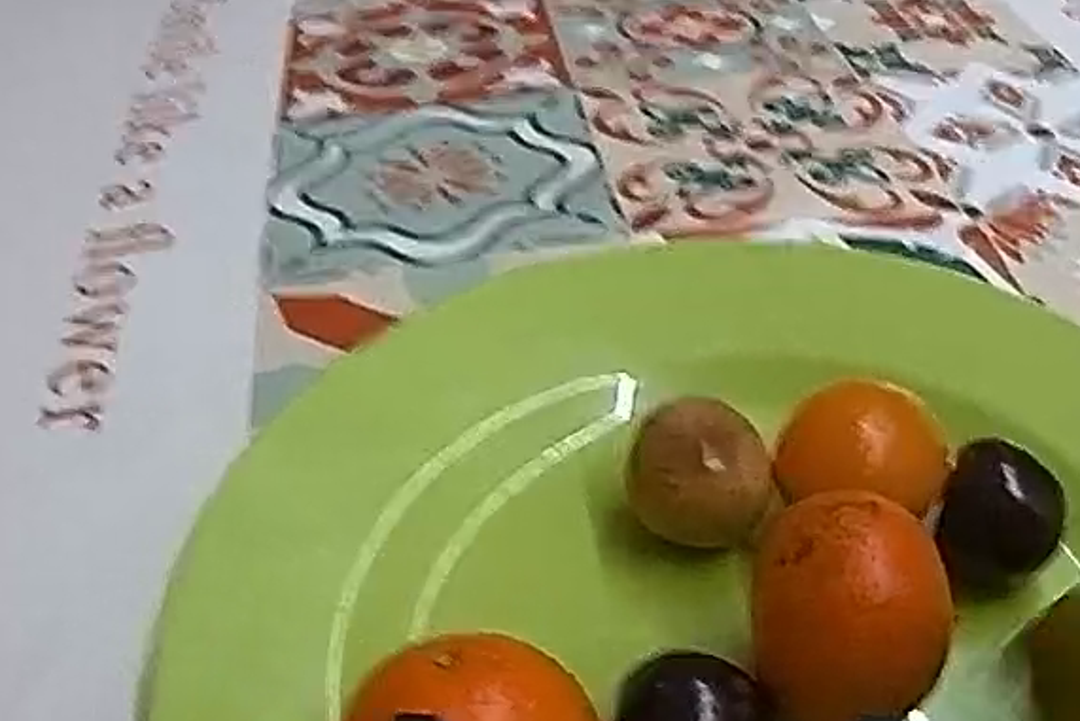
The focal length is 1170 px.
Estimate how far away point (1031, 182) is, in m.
0.34
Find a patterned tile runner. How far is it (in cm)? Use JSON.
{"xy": [581, 14], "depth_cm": 41.5}
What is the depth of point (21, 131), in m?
0.36
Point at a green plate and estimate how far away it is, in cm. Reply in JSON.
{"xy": [434, 483], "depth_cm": 22.2}
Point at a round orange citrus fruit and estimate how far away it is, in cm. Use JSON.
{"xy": [853, 602], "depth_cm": 17.0}
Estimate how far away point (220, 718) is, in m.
0.17
